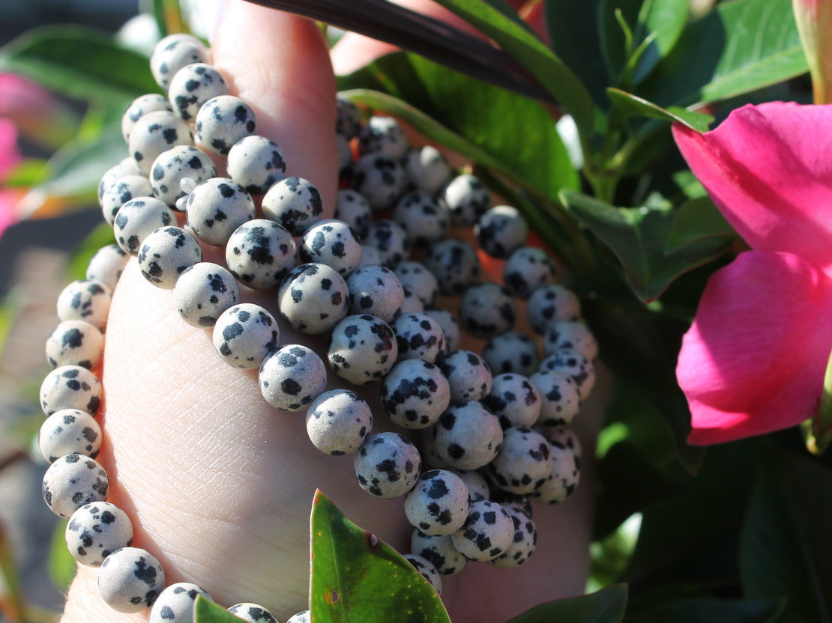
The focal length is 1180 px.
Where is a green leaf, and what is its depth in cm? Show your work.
Pixel: (642, 242)
Edge pixels: (561, 197), (697, 266)
Apparent size = √((697 − 561)² + (266 − 197)²) = 153 px
Actual size ≈ 2.1 cm
Depth = focal length × actual size ÷ apparent size = 1180 × 2.1 ÷ 153 = 16.2 cm
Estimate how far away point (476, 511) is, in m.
0.149
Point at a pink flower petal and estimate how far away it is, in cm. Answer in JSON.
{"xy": [792, 177], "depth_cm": 14.3}
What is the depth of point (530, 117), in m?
0.184
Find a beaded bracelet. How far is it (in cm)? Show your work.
Pixel: (337, 299)
Edge pixels: (103, 213), (576, 451)
Apparent size = √((576 − 103)² + (451 − 213)²) = 530 px
Actual size ≈ 6.9 cm
Depth = focal length × actual size ÷ apparent size = 1180 × 6.9 ÷ 530 = 15.4 cm
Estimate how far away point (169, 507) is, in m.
0.149
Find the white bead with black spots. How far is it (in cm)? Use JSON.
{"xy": [261, 254], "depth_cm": 14.8}
